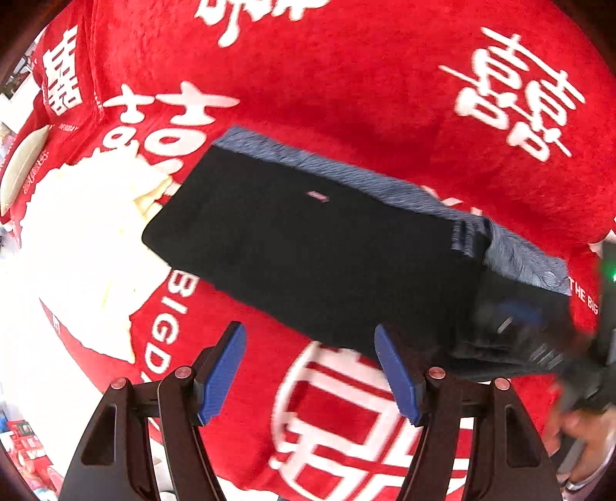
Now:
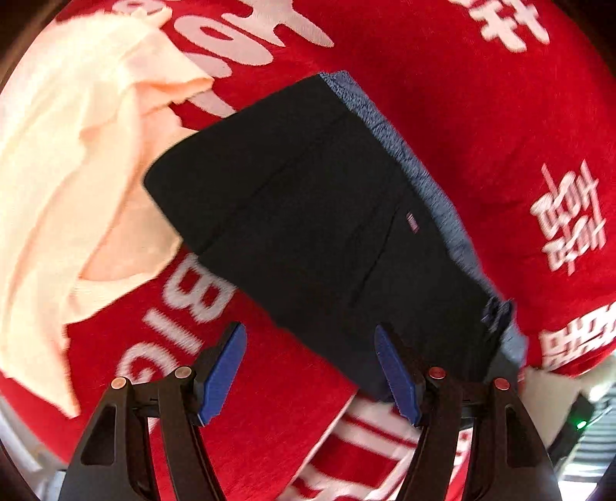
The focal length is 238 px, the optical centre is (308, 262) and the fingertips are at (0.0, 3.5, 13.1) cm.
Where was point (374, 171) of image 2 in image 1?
[265, 178]
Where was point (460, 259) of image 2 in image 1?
[401, 202]
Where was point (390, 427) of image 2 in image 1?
[359, 376]
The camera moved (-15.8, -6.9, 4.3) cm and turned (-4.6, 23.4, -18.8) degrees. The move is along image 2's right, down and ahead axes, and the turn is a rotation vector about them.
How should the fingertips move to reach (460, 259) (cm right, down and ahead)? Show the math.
In image 1: (401, 202)
Lens distortion: too large to triangulate
Estimated depth ≈ 22.7 cm
Right of the camera ≈ 16.9 cm
Down from the camera ≈ -0.3 cm
From the fingertips = (right, down, depth) - fingertips = (16.9, -0.3, 22.7) - (0.0, 3.5, 13.1) = (16.9, -3.8, 9.6) cm
Between the fingers? no
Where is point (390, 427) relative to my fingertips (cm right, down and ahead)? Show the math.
In image 1: (359, 376)
Lens distortion: too large to triangulate
Estimated depth ≈ 18.7 cm
Right of the camera ≈ 8.2 cm
Down from the camera ≈ 16.6 cm
From the fingertips = (right, down, depth) - fingertips = (8.2, 16.6, 18.7) - (0.0, 3.5, 13.1) = (8.2, 13.1, 5.6) cm
Between the fingers? no
